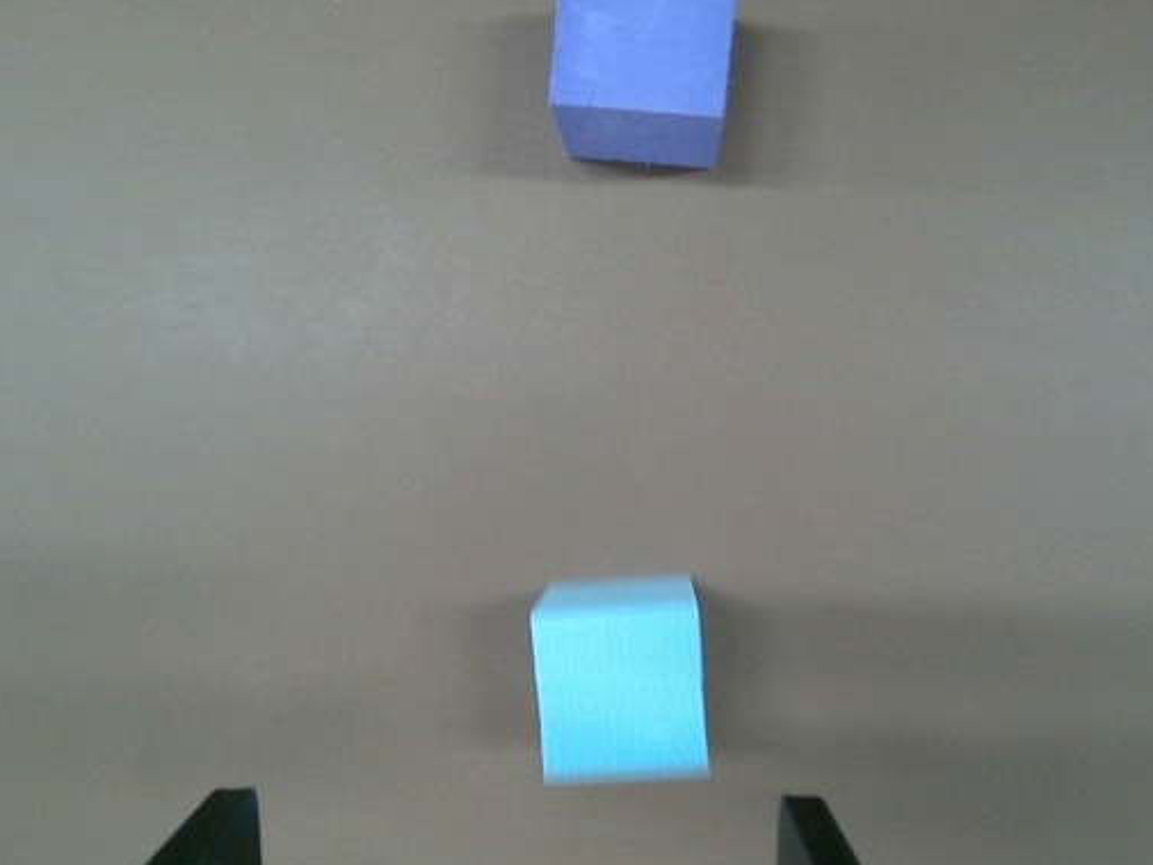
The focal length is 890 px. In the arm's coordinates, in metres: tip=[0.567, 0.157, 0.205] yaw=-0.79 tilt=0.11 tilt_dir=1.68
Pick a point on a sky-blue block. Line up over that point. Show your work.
Sky-blue block: at (617, 640)
Where the gripper would land: (586, 647)
Error right in the picture ≈ 0.011 m
Error up in the picture ≈ 0.002 m
Picture right, in the arm's axes = (cos(yaw), sin(yaw)) = (cos(-0.79), sin(-0.79)) = (0.704, -0.710)
Picture up, in the arm's axes = (-sin(yaw), cos(yaw)) = (0.710, 0.704)
Move = error right × picture right + error up × picture up = 0.011 × (0.704, -0.710) + 0.002 × (0.710, 0.704) = (0.009, -0.006) m
New position = tip + move = (0.567, 0.157) + (0.009, -0.006) = (0.576, 0.151) m
Distance to move = √(0.009² + (-0.006)²) = 0.011 m
Lined up already (within 0.02 m)? 0.011 < 0.02, so yes
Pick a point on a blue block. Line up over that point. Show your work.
Blue block: at (649, 10)
Where the gripper would land: (586, 647)
Error right in the picture ≈ 0.024 m
Error up in the picture ≈ 0.215 m
Picture right, in the arm's axes = (cos(yaw), sin(yaw)) = (cos(-0.79), sin(-0.79)) = (0.704, -0.710)
Picture up, in the arm's axes = (-sin(yaw), cos(yaw)) = (0.710, 0.704)
Move = error right × picture right + error up × picture up = 0.024 × (0.704, -0.710) + 0.215 × (0.710, 0.704) = (0.170, 0.134) m
New position = tip + move = (0.567, 0.157) + (0.170, 0.134) = (0.737, 0.291) m
Distance to move = √(0.170² + 0.134²) = 0.216 m
Lined up already (within 0.02 m)? 0.216 ≥ 0.02, so no
